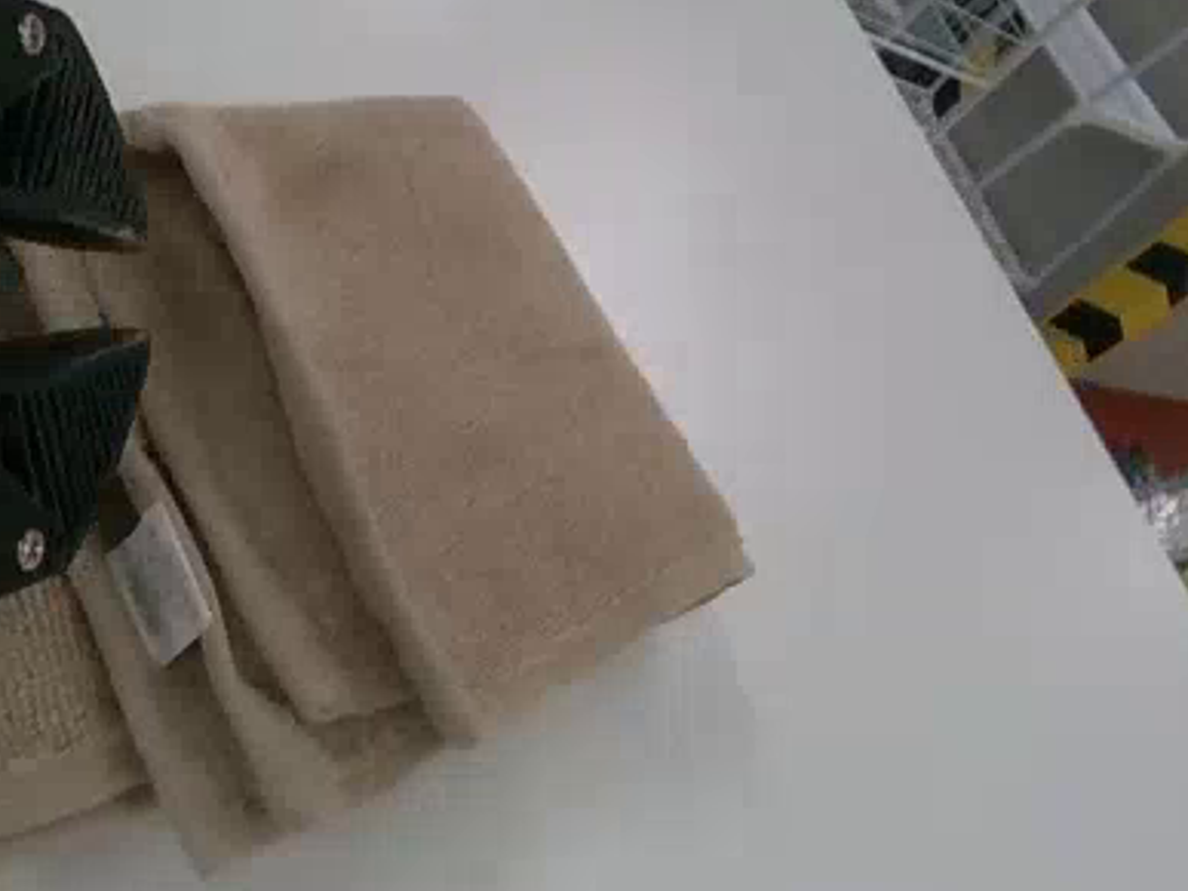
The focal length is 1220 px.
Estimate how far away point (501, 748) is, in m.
0.31
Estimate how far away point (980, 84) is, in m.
2.03
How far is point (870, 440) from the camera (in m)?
0.47
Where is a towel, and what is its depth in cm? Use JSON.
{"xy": [412, 474], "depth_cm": 28.5}
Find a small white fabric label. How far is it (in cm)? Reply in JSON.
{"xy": [155, 566], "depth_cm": 25.4}
